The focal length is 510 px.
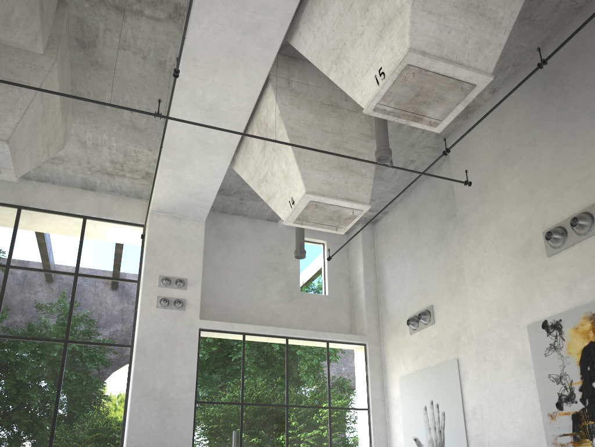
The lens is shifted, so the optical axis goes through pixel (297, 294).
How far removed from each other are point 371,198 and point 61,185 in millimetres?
8063

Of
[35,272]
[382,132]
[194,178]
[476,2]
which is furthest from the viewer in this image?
[35,272]

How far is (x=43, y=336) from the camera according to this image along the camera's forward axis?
2601cm

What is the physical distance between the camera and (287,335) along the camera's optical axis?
13.1m

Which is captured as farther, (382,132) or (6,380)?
(6,380)

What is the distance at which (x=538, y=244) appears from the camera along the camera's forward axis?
28.1 ft

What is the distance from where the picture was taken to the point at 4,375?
2167 centimetres

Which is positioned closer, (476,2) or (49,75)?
(476,2)

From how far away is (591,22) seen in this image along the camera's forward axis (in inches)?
317

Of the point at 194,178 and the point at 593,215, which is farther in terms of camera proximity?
the point at 194,178

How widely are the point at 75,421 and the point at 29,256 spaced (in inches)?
1540

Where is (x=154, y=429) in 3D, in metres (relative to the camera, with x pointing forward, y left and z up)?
(11.21, 3.13, -2.95)

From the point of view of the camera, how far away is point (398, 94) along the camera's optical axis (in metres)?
6.33

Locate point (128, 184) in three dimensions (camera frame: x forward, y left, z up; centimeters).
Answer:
(1305, 433, 280)

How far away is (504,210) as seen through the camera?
9411mm

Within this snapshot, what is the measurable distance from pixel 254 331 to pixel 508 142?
7.05 metres

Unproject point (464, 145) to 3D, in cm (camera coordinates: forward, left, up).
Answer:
(1078, -353, 315)

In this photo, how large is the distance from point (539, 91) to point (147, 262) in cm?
903

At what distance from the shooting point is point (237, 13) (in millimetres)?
7420

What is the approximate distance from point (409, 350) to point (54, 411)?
836 cm

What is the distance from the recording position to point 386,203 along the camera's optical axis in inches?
552

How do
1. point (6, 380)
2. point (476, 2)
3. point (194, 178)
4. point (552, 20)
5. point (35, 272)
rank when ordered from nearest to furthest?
point (476, 2) → point (552, 20) → point (194, 178) → point (6, 380) → point (35, 272)

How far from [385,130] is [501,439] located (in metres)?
5.59
